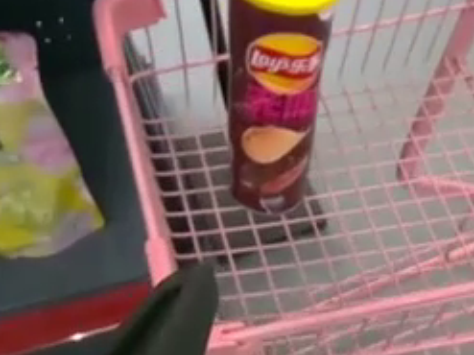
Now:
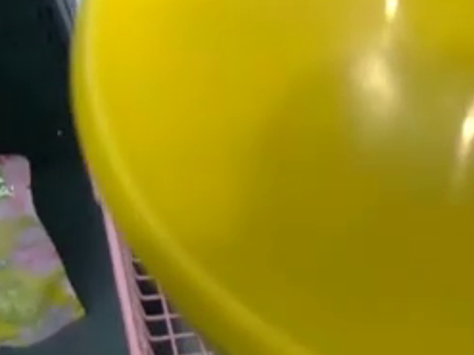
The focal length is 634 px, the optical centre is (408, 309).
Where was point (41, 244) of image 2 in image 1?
[53, 137]
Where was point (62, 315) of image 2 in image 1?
[80, 223]
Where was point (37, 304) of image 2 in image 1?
[53, 208]
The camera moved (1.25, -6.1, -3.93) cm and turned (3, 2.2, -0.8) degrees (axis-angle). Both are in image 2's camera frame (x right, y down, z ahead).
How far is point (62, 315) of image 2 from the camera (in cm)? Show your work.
Match in image 1: (80, 223)
Lens distortion: small
Corrected for the turn = (80, 223) rotated by (-3, -2.2, 0.8) degrees = (52, 250)
Shift in y = 250 - 315 = -65 px
Pixels from centre = 250 - 309 = -59 px
Depth = (focal length × move down - pixels from centre × move ahead) / shift = (634 × (-6.1) - (-59) × (-3.93)) / (-65) = (-3867.4 - 231.87) / (-65) = -4099.27 / (-65) = 63.1 cm
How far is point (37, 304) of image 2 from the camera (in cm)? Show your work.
Match in image 1: (53, 208)
Lens distortion: small
Corrected for the turn = (53, 208) rotated by (-3, -2.2, 0.8) degrees = (24, 235)
Shift in y = 235 - 304 = -69 px
Pixels from centre = 235 - 309 = -74 px
Depth = (focal length × move down - pixels from centre × move ahead) / shift = (634 × (-6.1) - (-74) × (-3.93)) / (-69) = (-3867.4 - 290.82) / (-69) = -4158.22 / (-69) = 60.3 cm
